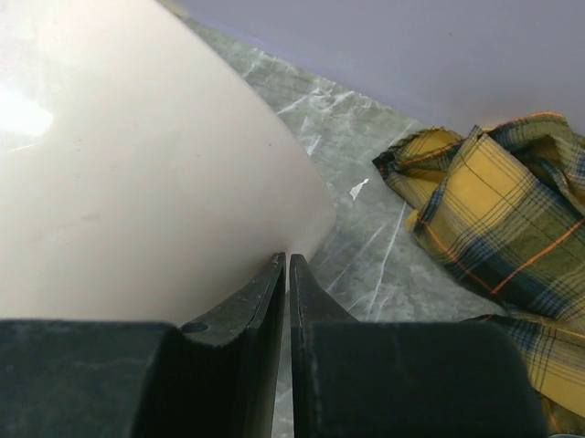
Out of point <212, 43> and point <180, 124>, which is closer in?
[a] point <180, 124>
[b] point <212, 43>
a
Estimate the true distance between point <212, 43> and point <180, 124>.
[a] 33.4 centimetres
[b] 54.9 centimetres
[c] 12.3 centimetres
[d] 20.3 centimetres
a
So how far away from us is point <33, 248> in this picture?
[a] 5.3 centimetres
[b] 9.7 centimetres
b
If you measured straight from point <508, 102> to point <140, 120> with a ruler, what would you get?
[a] 75.9 centimetres
[b] 26.9 centimetres
[c] 45.2 centimetres
b
Let me know the depth of point <140, 120>.
[a] 10.2 centimetres
[b] 4.6 centimetres
[c] 6.8 centimetres
a
